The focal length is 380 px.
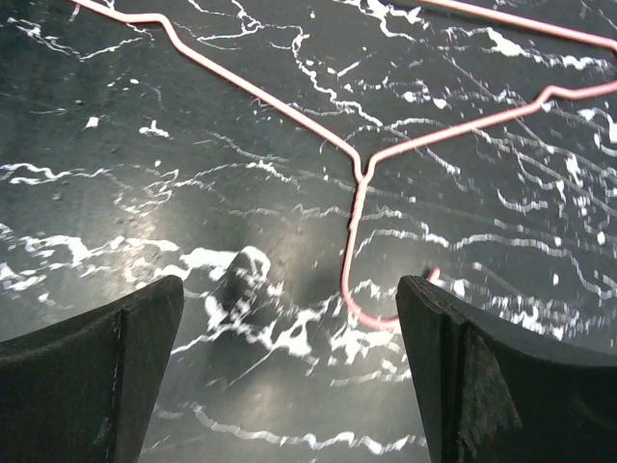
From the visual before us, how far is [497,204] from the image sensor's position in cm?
25.9

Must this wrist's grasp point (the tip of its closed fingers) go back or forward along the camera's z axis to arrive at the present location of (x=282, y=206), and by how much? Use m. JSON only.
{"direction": "forward", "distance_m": 0.085}

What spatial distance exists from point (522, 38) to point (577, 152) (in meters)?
0.09

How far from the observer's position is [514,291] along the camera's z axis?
0.845ft

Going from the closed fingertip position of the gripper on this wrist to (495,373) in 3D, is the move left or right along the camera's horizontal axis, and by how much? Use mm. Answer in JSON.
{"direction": "right", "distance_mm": 45}

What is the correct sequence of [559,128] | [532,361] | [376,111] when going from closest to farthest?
1. [532,361]
2. [376,111]
3. [559,128]

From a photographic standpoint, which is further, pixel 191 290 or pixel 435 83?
pixel 435 83

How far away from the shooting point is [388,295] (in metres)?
0.24

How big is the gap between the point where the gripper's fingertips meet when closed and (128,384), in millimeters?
68

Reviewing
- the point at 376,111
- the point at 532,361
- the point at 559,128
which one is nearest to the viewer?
the point at 532,361

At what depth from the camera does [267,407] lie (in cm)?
22.6

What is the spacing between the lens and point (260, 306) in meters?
0.23

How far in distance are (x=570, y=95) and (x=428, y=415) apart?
0.27 m

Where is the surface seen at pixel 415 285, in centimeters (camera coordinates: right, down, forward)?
(3.5, 1.6, 12.5)

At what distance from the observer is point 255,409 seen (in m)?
0.23

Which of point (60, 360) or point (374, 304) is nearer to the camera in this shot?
point (60, 360)

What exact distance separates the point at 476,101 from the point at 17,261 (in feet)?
0.99

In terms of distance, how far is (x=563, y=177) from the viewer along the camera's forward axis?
0.27 meters

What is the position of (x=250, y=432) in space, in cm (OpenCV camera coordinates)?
(-3.5, 11.7, 22.4)

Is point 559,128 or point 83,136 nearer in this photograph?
point 83,136

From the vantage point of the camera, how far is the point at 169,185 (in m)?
0.22

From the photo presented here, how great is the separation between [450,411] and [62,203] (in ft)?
0.72

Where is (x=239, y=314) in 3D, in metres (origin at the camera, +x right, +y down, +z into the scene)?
(-0.042, 0.048, 0.226)

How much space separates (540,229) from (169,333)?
25.2 centimetres

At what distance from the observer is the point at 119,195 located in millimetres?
218

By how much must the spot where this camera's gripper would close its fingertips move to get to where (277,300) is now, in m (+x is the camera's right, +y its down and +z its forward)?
(-0.011, 0.023, 0.081)

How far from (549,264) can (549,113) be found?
0.356 feet
